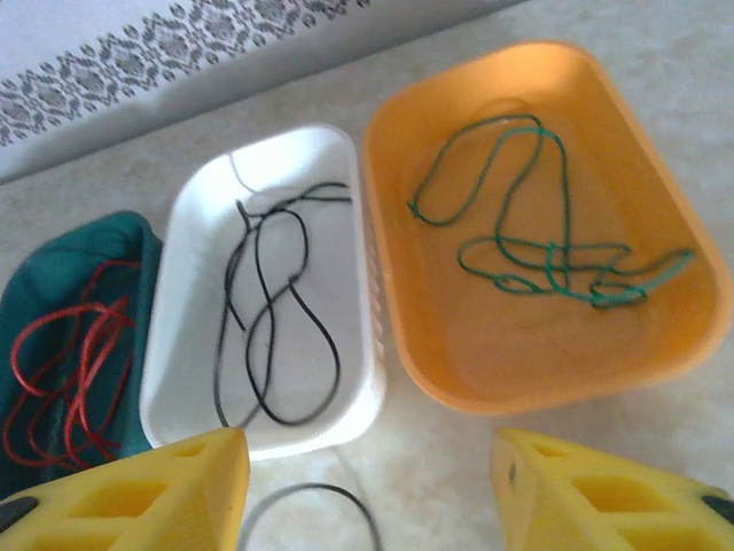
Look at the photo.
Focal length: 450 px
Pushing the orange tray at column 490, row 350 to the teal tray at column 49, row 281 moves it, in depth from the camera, farther
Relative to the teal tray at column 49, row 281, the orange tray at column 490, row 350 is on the right in the image.
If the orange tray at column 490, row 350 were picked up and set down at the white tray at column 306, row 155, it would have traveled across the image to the left.
